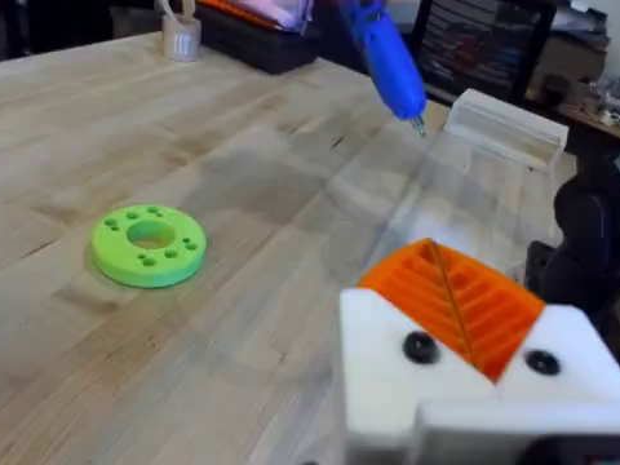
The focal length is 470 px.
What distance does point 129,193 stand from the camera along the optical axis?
46.1 cm

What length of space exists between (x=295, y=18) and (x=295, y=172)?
36.5cm

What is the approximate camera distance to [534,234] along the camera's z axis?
0.580m

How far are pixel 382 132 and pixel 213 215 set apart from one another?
36.8cm

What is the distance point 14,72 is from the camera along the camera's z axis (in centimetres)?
60.9

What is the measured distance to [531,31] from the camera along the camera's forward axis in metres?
1.524

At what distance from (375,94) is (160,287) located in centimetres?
62.2

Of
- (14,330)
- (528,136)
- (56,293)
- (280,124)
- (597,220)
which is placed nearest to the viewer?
(14,330)

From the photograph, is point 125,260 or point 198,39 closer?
point 125,260

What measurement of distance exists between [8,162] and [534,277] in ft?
1.761

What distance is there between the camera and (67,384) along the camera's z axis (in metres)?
0.292

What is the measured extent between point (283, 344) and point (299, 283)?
0.230ft

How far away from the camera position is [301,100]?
0.761m

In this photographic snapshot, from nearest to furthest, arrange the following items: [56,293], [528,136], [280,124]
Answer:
[56,293] → [280,124] → [528,136]

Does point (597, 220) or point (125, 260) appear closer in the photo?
point (125, 260)

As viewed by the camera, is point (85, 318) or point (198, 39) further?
point (198, 39)

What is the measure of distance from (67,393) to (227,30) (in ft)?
2.241

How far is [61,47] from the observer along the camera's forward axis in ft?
6.750

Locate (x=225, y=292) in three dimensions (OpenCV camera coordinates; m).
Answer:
(-0.069, 0.049, 0.384)

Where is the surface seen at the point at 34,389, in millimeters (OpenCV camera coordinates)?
(-166, 95, 285)

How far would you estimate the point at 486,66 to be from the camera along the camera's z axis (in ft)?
5.405

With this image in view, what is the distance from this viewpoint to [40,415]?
0.274m

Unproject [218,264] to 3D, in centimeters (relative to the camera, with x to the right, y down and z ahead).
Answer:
(-7.9, 2.8, 40.9)
